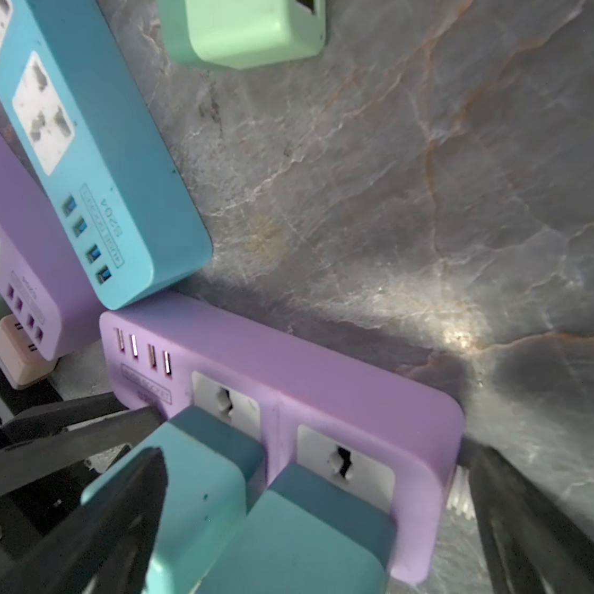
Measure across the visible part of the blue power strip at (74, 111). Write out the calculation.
Physical span ≈ 5.5 cm
Opposite edges: (20, 138), (134, 82)
Span in the image = √((134 − 20)² + (138 − 82)²) = 127 px
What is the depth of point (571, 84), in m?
0.085
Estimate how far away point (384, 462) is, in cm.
10.4
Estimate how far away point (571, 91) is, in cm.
8.5
